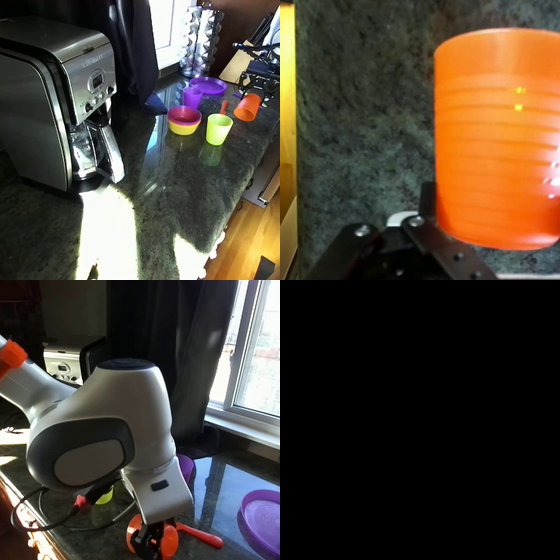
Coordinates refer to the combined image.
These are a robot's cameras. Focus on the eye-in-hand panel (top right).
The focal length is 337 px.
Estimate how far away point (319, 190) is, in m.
0.239
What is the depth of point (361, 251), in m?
0.104
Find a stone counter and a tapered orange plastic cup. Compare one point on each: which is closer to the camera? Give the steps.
Stone counter: pixel (361, 115), depth: about 21.4 cm
Tapered orange plastic cup: pixel (510, 138), depth: about 12.6 cm
Depths: 12.6 < 21.4
Closer to the camera: tapered orange plastic cup
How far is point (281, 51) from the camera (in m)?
1.063
